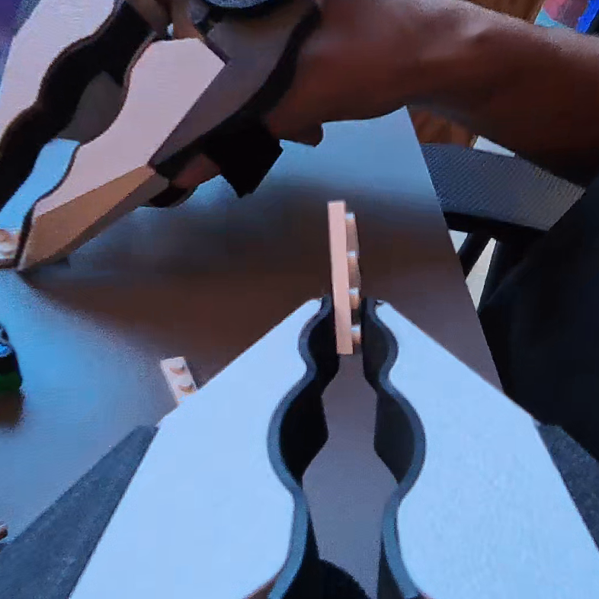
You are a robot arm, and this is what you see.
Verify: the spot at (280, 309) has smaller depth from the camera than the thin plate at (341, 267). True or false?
False.
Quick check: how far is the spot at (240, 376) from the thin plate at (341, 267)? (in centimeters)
3.4cm.
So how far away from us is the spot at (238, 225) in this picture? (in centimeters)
28.8cm.
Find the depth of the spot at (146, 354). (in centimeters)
22.2cm.
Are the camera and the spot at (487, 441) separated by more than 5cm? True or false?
True.
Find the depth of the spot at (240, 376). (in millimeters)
108mm.
